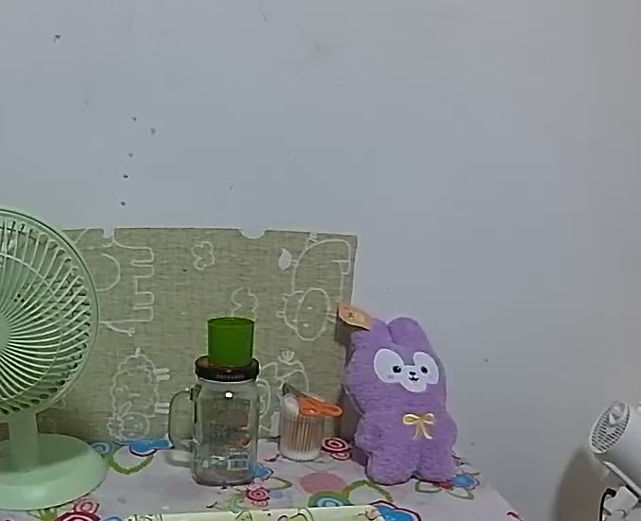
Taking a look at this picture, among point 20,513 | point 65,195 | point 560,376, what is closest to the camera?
point 20,513

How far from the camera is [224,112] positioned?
0.720 m

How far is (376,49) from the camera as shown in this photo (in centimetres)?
76.7

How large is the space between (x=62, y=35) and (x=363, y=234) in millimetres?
464

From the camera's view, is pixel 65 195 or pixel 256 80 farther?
pixel 256 80

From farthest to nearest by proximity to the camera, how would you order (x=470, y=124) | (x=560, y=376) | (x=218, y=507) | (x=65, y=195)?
(x=560, y=376)
(x=470, y=124)
(x=65, y=195)
(x=218, y=507)

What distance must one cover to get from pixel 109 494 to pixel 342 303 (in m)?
0.389

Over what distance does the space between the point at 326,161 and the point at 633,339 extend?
2.075ft

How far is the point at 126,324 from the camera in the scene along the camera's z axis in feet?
2.335

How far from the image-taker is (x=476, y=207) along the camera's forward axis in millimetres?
829

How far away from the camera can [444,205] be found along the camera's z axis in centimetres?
81.5

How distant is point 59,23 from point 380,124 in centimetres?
42.7

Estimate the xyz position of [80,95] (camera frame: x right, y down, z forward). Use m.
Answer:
(-0.278, -0.223, 0.668)

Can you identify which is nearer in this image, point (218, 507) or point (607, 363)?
point (218, 507)

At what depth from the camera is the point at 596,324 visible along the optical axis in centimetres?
91.5

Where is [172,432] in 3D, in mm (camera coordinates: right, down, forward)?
(-188, 218, 700)

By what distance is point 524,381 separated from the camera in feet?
2.902

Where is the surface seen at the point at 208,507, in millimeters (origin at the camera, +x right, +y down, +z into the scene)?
(-117, 262, 571)

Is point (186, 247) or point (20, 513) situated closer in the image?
point (20, 513)

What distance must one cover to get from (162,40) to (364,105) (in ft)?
0.881

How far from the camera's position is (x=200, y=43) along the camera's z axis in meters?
0.703

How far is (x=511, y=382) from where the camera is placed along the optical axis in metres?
0.878

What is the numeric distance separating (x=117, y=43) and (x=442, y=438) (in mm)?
630
